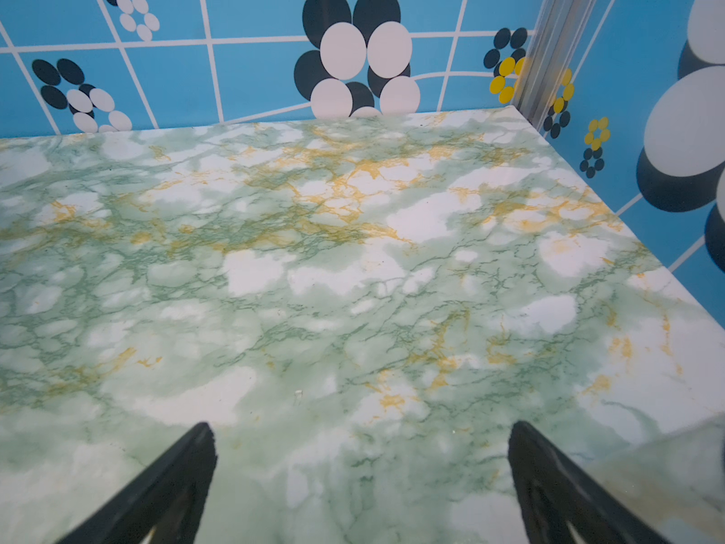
Question: Camera-to-surface at (699, 439) range?
Answer: About 6.8 inches.

Question: Estimate the distance between the camera and the surface at (59, 506).
Answer: Close to 5.2 inches.

Question: what depth is the surface at (124, 198) at
Answer: It's about 10.5 inches away.

Question: I'd like the distance from the camera to the surface at (659, 54).
Answer: Approximately 11.7 inches.

